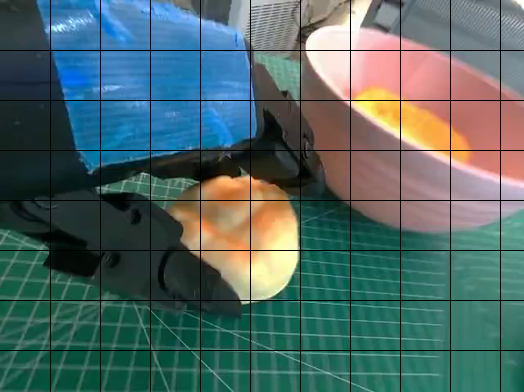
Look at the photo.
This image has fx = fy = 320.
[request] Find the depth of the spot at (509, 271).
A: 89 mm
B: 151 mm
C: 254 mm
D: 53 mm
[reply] C
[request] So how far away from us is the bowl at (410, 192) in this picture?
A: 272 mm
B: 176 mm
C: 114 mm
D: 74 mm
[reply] B
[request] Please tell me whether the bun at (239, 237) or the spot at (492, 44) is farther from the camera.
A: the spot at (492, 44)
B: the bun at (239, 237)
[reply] A
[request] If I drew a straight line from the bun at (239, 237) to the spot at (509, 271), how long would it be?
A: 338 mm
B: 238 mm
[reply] B
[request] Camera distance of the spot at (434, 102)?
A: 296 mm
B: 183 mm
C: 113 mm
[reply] A
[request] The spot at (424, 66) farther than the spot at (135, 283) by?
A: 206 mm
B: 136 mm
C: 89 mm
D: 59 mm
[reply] A
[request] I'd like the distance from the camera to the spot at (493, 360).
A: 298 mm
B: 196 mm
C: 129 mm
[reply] B
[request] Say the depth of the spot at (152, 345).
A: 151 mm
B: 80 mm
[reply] A
